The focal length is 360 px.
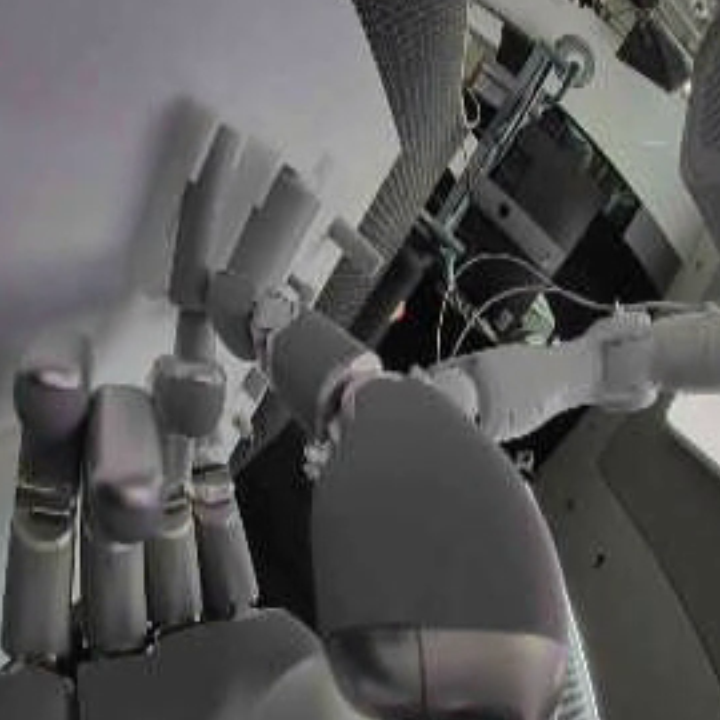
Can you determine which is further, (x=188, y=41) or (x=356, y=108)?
(x=356, y=108)

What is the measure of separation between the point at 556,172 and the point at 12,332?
1.319 metres

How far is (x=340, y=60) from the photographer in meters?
0.155

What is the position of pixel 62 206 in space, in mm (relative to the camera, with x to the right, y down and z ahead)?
(-75, -36, 70)

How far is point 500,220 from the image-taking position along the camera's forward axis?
1086 mm

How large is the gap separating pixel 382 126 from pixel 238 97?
17.2cm

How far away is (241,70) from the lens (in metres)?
0.105

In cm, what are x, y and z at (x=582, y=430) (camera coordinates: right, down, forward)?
(181.7, 39.8, 268.8)

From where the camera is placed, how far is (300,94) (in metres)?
0.143

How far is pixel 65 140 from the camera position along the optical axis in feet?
0.200

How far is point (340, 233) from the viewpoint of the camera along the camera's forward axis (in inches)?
10.12

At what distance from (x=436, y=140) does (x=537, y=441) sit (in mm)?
2908

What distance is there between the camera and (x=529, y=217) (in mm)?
1065

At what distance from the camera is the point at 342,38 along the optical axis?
14.6cm

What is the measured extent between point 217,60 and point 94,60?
0.043 metres

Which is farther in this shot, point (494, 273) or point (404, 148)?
point (494, 273)

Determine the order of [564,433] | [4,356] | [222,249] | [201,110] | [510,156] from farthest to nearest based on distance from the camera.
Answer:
[564,433], [510,156], [222,249], [201,110], [4,356]

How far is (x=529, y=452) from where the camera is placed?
287.2 centimetres

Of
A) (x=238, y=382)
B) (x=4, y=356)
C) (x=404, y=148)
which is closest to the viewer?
(x=4, y=356)

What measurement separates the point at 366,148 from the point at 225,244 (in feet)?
0.523

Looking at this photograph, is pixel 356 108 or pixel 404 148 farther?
pixel 404 148

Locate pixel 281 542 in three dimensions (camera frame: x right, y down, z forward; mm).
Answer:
(-235, 466, 1061)

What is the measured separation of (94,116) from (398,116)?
0.274 m
